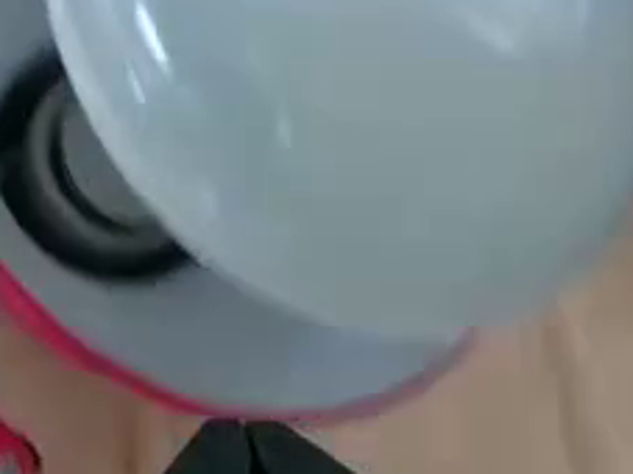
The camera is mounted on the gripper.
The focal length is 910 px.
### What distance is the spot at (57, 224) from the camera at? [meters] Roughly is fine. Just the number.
0.18

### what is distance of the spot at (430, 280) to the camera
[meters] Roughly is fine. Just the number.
0.13

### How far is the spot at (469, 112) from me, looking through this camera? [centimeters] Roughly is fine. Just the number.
13

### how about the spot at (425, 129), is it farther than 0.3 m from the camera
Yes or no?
no

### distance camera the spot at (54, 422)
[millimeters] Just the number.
224

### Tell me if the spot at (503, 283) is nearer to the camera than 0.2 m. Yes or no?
yes

